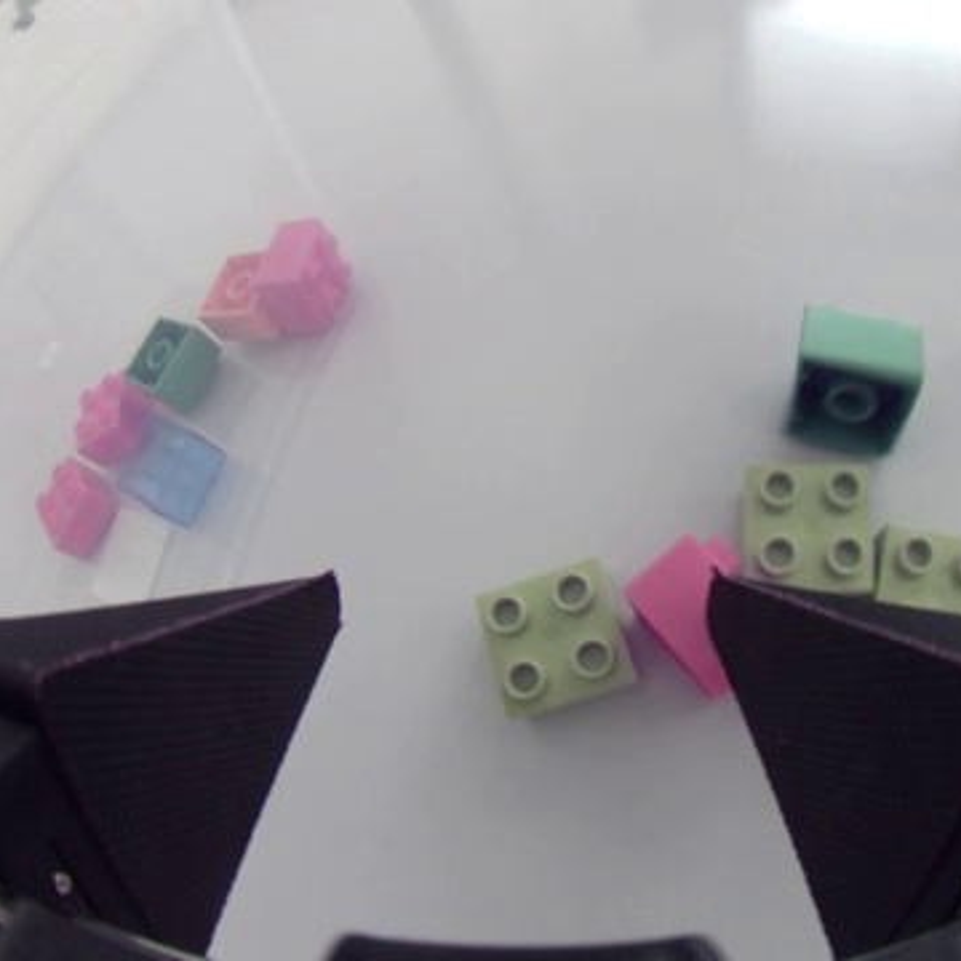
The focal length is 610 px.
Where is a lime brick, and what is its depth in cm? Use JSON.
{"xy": [559, 633], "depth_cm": 13.1}
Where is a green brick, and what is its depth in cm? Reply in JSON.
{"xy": [858, 375], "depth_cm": 12.4}
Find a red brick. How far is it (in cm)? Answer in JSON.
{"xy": [682, 612], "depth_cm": 10.8}
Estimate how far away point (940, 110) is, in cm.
19.4
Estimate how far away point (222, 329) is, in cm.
21.6
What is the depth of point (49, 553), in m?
0.220
